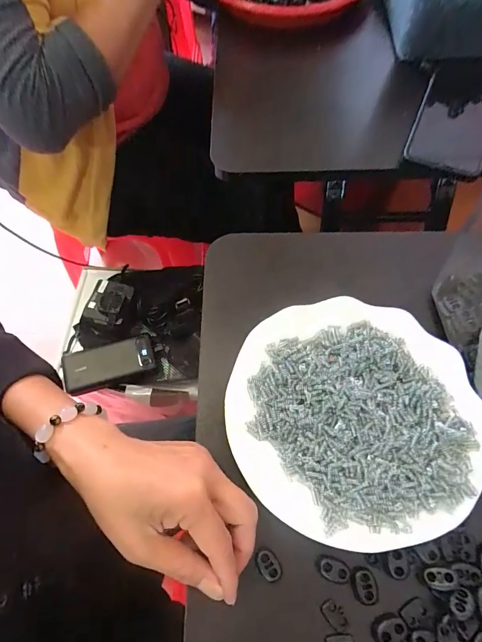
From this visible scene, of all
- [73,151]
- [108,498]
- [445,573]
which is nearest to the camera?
[108,498]

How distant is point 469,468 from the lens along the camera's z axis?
0.832ft

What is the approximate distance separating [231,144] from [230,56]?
16.8 centimetres

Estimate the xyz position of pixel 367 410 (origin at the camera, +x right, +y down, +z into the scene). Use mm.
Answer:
(93, 69, 275)

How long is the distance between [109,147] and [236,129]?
271 mm

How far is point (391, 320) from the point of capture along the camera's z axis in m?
0.313

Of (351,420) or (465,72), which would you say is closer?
(351,420)

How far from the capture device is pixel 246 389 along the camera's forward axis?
0.288m

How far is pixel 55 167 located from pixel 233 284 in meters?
0.386

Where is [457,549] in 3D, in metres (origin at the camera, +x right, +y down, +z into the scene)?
(0.149, 0.160, 0.251)

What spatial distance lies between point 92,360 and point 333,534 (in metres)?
0.494

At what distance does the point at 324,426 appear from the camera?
0.904ft

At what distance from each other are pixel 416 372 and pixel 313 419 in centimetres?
8.7

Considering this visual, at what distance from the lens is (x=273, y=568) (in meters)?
0.241

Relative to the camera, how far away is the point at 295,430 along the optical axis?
0.907ft

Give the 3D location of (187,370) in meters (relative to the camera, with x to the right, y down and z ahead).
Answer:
(-0.093, 0.088, 0.618)

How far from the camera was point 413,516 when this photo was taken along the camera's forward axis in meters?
0.244

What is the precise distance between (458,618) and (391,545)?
0.181ft

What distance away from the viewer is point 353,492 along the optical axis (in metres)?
0.250

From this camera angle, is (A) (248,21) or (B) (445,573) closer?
(B) (445,573)

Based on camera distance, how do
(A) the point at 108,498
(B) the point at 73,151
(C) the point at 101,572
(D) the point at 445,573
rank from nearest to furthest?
(A) the point at 108,498 < (D) the point at 445,573 < (C) the point at 101,572 < (B) the point at 73,151

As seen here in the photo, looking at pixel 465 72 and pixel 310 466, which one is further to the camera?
pixel 465 72

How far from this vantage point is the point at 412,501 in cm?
24.7
